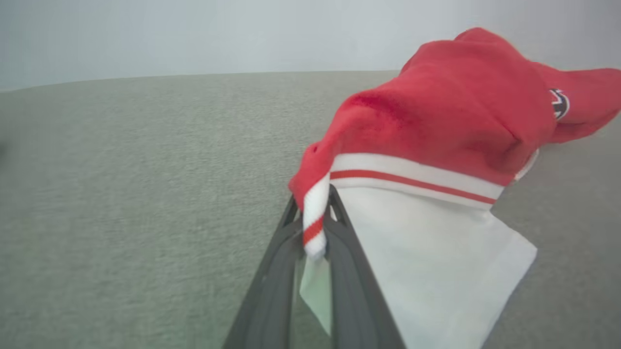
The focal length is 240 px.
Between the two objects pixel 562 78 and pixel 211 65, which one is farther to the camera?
pixel 211 65

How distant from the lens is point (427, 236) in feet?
0.481

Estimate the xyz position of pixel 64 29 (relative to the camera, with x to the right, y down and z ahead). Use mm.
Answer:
(-417, -265, 373)

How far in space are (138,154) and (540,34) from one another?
2.965 ft

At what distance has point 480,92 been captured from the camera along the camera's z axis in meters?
0.140

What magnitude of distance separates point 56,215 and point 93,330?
8.4 cm

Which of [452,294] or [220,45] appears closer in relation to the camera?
[452,294]

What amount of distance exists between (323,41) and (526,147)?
0.450 m

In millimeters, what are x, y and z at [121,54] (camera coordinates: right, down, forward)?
(-347, -240, 419)

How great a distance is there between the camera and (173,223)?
0.467 feet

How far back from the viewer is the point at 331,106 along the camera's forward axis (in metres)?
0.254

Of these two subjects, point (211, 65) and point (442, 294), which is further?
point (211, 65)

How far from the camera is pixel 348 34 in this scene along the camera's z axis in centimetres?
48.4

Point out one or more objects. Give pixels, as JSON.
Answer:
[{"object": "garment", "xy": [436, 126]}]

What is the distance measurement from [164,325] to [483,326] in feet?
0.533

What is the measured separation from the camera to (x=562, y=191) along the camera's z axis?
0.188m

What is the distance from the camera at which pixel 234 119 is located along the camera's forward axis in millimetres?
225

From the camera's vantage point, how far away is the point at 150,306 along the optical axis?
113 millimetres
